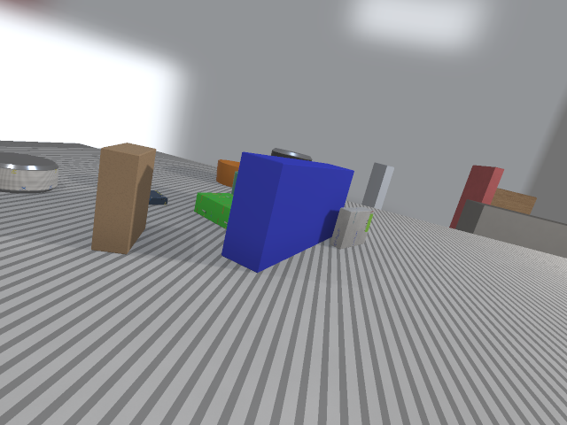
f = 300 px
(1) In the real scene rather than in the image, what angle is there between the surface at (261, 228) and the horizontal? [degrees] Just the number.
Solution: 90
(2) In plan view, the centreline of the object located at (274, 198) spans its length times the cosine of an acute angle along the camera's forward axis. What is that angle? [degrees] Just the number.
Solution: 26
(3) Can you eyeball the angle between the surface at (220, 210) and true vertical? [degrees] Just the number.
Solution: 1
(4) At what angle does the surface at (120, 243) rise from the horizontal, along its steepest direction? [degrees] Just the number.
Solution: 90
